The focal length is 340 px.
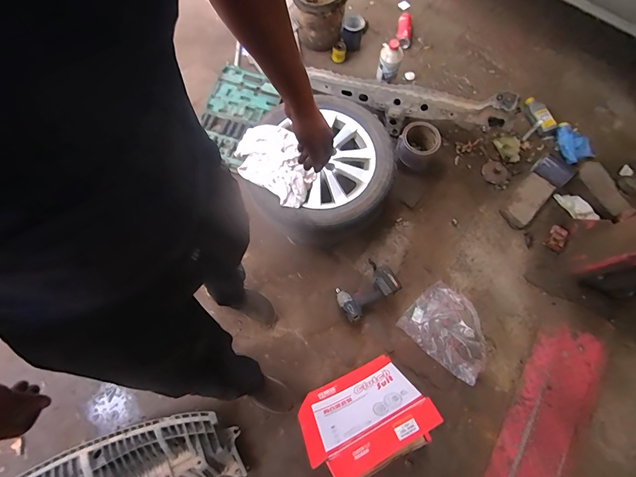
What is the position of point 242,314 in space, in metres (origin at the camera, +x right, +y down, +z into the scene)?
(-0.283, 0.288, 1.280)

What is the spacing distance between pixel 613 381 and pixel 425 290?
66.9 cm

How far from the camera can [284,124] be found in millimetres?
1394

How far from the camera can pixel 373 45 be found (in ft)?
5.87

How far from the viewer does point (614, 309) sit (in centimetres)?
120.6

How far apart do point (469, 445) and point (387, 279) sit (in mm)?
607

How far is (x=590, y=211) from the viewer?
137.2 cm

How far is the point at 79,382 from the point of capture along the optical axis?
118.6 cm

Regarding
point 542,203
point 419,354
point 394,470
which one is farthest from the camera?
point 542,203

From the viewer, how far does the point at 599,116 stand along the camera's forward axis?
5.643ft

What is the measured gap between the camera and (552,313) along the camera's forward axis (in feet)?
4.13

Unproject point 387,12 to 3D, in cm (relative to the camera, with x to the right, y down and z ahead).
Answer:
(38.2, -123.3, 185.2)

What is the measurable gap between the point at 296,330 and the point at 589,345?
1.03m

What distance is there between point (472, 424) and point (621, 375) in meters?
0.54

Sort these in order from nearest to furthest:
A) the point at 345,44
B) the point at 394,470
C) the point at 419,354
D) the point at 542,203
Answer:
the point at 394,470 < the point at 419,354 < the point at 542,203 < the point at 345,44

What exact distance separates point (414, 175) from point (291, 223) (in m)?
0.59

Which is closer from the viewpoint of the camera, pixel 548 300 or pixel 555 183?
pixel 548 300

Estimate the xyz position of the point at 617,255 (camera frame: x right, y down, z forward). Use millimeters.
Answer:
(960, 55, 1086)

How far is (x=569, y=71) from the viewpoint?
1767 mm

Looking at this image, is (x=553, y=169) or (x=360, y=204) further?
(x=553, y=169)

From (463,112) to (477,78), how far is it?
1.678 feet

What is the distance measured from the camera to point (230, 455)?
3.592ft

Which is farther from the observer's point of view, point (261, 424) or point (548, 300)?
point (548, 300)
